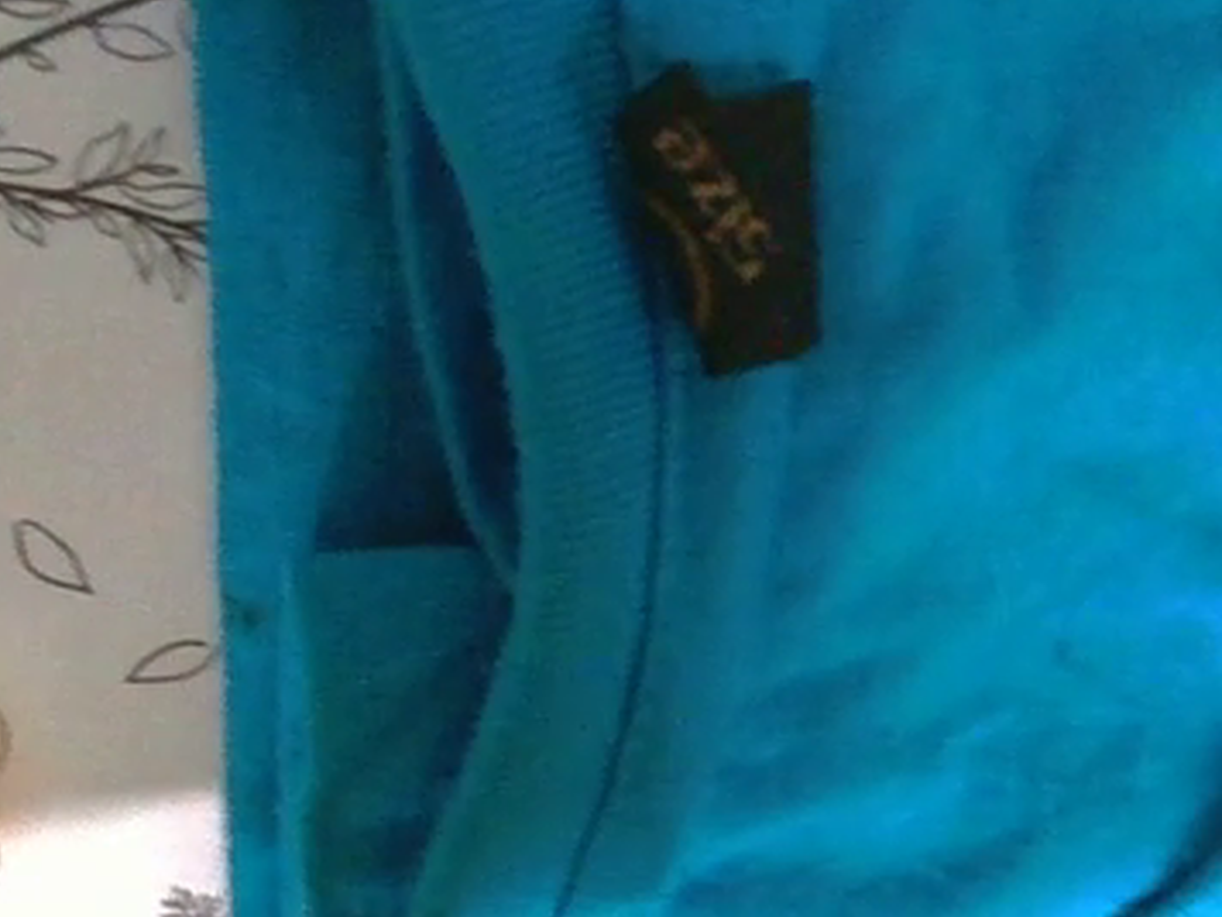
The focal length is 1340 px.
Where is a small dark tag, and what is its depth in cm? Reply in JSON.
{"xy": [715, 166], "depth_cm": 9.1}
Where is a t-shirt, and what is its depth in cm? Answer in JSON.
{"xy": [1165, 637], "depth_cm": 12.6}
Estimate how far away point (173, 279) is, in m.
0.091
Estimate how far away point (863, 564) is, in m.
0.112
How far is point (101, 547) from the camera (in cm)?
9.7
